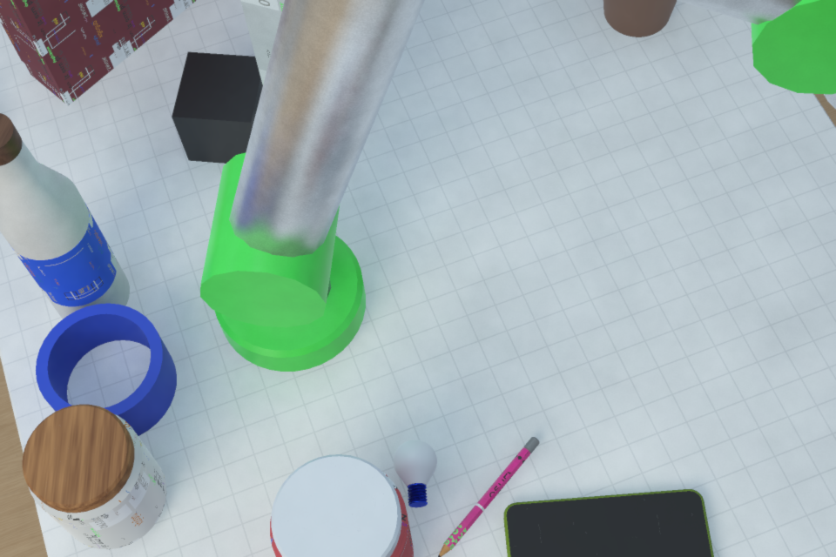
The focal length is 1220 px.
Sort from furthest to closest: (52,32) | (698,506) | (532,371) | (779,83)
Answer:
1. (52,32)
2. (532,371)
3. (698,506)
4. (779,83)

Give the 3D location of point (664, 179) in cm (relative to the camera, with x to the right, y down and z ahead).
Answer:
(20.2, -8.1, 100.1)

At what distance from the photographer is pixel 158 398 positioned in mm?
904

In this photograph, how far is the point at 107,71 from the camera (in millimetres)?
1073

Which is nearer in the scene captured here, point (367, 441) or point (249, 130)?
point (367, 441)

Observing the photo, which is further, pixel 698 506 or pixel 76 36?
pixel 76 36

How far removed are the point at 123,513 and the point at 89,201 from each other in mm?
302

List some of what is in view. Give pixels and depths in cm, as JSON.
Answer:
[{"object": "pencil", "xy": [489, 496], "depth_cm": 87.9}, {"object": "jar", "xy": [94, 476], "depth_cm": 80.1}]

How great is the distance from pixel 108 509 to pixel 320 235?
230 mm

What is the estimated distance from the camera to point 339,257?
3.089ft

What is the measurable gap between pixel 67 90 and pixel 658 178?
50.6 centimetres

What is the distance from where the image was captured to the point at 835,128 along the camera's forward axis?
1.017 m

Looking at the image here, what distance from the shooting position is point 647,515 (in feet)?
2.841

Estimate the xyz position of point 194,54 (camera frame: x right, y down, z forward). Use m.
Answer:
(-0.183, -0.183, 1.000)

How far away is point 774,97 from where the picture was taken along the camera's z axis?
103.4cm

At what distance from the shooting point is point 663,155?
1.012m

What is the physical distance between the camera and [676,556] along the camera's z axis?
0.852 metres

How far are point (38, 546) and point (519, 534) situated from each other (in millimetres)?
1188
